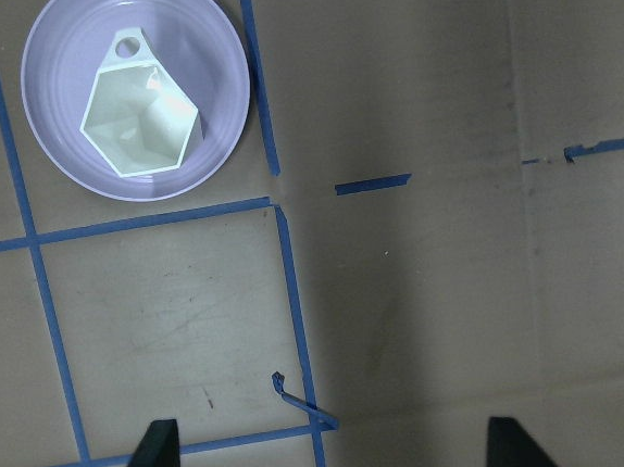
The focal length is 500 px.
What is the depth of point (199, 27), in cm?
45.2
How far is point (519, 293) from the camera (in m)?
0.51
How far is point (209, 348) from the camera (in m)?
0.51
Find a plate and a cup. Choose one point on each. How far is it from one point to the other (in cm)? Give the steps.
Plate: at (217, 55), depth ≈ 45.7 cm
Cup: at (142, 115), depth ≈ 43.4 cm
Offset across the image ≈ 8.6 cm
Depth offset = 45.7 - 43.4 = 2.3 cm
Straight-line distance = √(offset across the image² + depth offset²) = √(8.6² + 2.3²) = 8.9 cm
